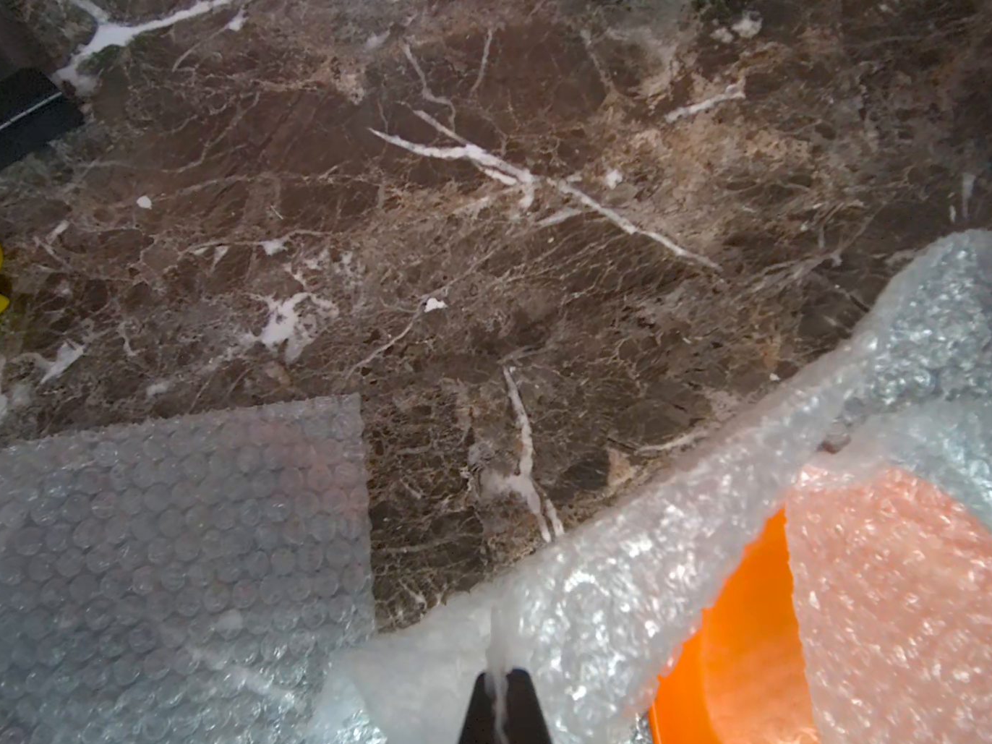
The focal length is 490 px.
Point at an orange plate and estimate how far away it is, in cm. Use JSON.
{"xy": [732, 709], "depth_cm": 17.7}
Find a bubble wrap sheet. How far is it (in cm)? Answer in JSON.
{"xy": [959, 356], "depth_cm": 18.8}
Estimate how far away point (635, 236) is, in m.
0.23
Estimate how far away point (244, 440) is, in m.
0.19
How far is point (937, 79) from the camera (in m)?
0.25
